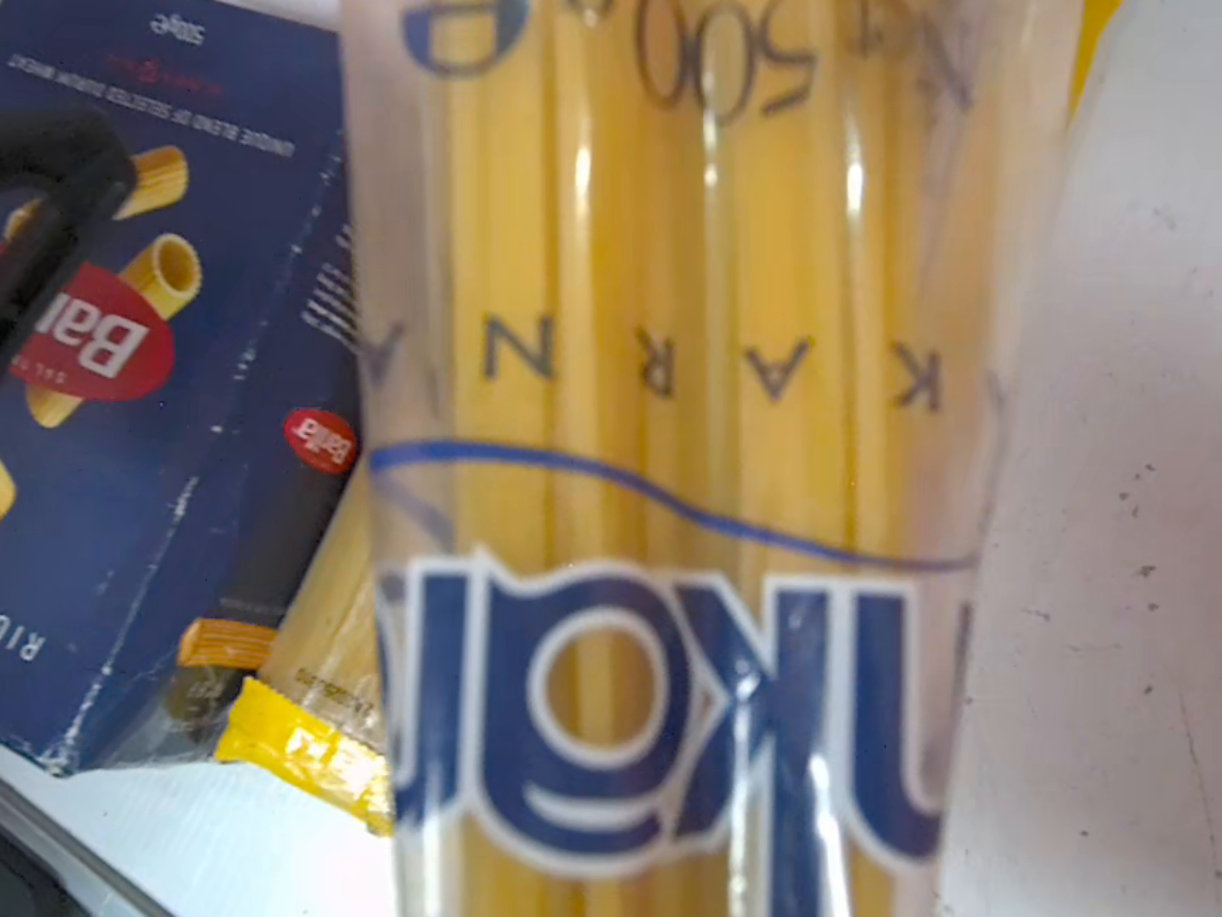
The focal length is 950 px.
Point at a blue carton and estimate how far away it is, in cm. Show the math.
Position in the image: (122, 525)
Edges: (29, 758), (222, 4)
Apparent span = sqrt((222 - 29)^2 + (758 - 4)^2) = 778 px
Real span: about 20.1 cm
Distance from the camera = focal length * real span / apparent span = 950 * 20.1 / 778 = 24.5 cm
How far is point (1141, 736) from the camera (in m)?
0.257
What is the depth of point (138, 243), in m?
0.269
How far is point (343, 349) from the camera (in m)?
0.275
